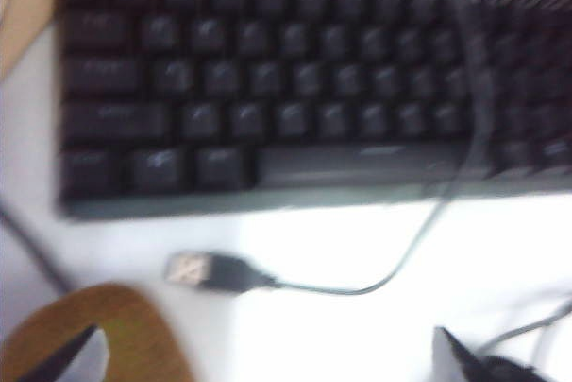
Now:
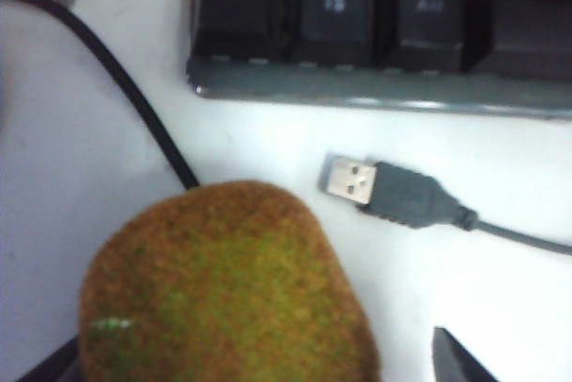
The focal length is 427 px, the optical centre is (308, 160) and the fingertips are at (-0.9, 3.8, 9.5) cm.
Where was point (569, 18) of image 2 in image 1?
[303, 154]
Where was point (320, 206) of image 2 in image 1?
[166, 291]
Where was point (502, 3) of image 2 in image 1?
[263, 149]
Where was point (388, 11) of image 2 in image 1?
[193, 160]
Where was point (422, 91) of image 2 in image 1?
[228, 203]
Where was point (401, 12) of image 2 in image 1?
[200, 160]
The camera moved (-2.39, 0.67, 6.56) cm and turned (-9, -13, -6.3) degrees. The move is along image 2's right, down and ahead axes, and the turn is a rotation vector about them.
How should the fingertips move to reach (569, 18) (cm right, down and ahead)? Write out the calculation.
Same point in image 1: (303, 154)
Lens distortion: small
Corrected for the turn = (303, 154) rotated by (9, 13, 6.3) degrees = (407, 90)
Parallax in x = 407 − 569 = -162 px
Pixels from centre = 407 − 308 = 99 px
Depth = (focal length × move right − pixels from centre × move ahead) / parallax = (427 × (-2.39) − 99 × 6.56) / (-162) = (-1020.53 − 649.44) / (-162) = -1669.97 / (-162) = 10.3 cm
Right of the camera = (x − centre x) × depth / focal length = (569 − 308) × 10.3 / 427 = 6.3 cm
Down from the camera = (y − centre y) × depth / focal length = (18 − 160) × 10.3 / 427 = -3.4 cm
Offset = (right, down, depth) − fingertips = (6.3, -3.4, 10.3) − (-0.9, 3.8, 9.5) = (7.2, -7.2, 0.8) cm
Is that point where the fingertips would close? no
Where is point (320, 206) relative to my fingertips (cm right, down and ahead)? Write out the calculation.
Same point in image 1: (166, 291)
Lens distortion: small
Corrected for the turn = (166, 291) rotated by (9, 13, 6.3) degrees = (262, 206)
Parallax in x = 262 − 320 = -58 px
Pixels from centre = 262 − 308 = -46 px
Depth = (focal length × move right − pixels from centre × move ahead) / parallax = (427 × (-2.39) − (-46) × 6.56) / (-58) = (-1020.53 − (-301.76)) / (-58) = -718.77 / (-58) = 12.4 cm
Right of the camera = (x − centre x) × depth / focal length = (320 − 308) × 12.4 / 427 = 0.3 cm
Down from the camera = (y − centre y) × depth / focal length = (206 − 160) × 12.4 / 427 = 1.3 cm
Offset = (right, down, depth) − fingertips = (0.3, 1.3, 12.4) − (-0.9, 3.8, 9.5) = (1.2, -2.5, 2.9) cm
Is that point where the fingertips would close? no
